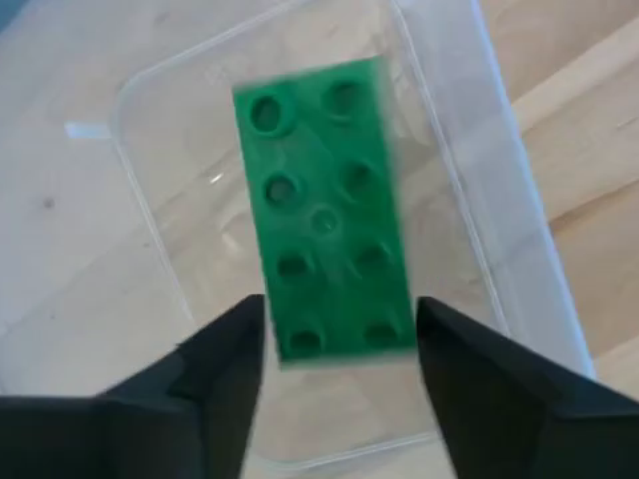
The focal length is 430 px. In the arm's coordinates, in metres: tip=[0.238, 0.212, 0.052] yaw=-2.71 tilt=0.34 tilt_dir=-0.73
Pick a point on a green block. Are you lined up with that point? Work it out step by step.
Green block: pixel (326, 206)
Going straight down, the gripper lands at: (341, 318)
Error right in the picture ≈ -0.004 m
Error up in the picture ≈ 0.028 m
Picture right, in the arm's axes = (cos(yaw), sin(yaw)) = (cos(-2.71), sin(-2.71)) = (-0.908, -0.418)
Picture up, in the arm's axes = (-sin(yaw), cos(yaw)) = (0.418, -0.908)
Move = error right × picture right + error up × picture up = -0.004 × (-0.908, -0.418) + 0.028 × (0.418, -0.908) = (0.015, -0.024) m
New position = tip + move = (0.238, 0.212) + (0.015, -0.024) = (0.253, 0.188) m
Distance to move = √(0.015² + (-0.024)²) = 0.028 m
Lined up (within 0.02 m)? 0.028 ≥ 0.02, so no
